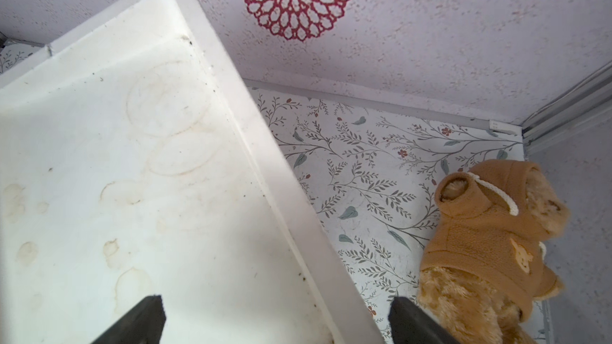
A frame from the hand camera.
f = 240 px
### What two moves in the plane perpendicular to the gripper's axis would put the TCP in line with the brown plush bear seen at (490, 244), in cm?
Move the gripper 24.8 cm right and 10.1 cm down.

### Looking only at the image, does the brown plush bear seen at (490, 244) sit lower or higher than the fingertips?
The brown plush bear seen at (490, 244) is higher in the image.

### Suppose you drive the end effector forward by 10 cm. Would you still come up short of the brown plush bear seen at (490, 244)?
Yes

